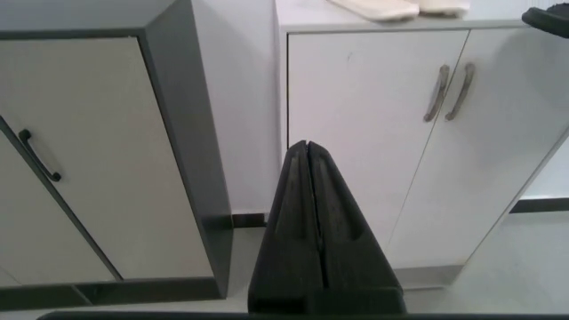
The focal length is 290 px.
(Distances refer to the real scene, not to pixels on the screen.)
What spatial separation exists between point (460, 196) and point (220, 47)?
60.7 centimetres

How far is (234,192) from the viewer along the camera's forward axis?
92.3cm

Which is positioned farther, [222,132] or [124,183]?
[222,132]

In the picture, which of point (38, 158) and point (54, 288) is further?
point (54, 288)

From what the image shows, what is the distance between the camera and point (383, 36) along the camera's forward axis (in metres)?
0.37

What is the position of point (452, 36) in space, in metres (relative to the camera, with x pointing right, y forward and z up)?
(0.233, 0.383, 0.175)

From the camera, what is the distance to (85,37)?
35.5 centimetres

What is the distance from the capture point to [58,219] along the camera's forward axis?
0.57 metres

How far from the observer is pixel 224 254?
2.792 ft

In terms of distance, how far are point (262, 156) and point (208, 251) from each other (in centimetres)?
29.8

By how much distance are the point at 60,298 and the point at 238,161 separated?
24.97 inches

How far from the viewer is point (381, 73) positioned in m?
0.41

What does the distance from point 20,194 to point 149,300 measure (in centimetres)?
46.8

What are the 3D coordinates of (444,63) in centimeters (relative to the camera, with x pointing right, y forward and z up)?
(23.3, 40.5, 14.5)

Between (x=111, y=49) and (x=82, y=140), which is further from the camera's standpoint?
(x=82, y=140)

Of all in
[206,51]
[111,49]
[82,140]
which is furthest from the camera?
[206,51]

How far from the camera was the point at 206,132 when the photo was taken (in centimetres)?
66.3

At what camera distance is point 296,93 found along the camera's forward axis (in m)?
0.42

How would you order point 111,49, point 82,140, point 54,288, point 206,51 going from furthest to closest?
1. point 54,288
2. point 206,51
3. point 82,140
4. point 111,49

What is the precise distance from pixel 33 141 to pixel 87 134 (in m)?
0.09

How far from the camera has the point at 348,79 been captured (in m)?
0.41

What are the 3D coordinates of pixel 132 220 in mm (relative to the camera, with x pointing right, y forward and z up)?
(-300, 581, -111)

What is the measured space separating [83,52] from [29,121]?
15.9 centimetres
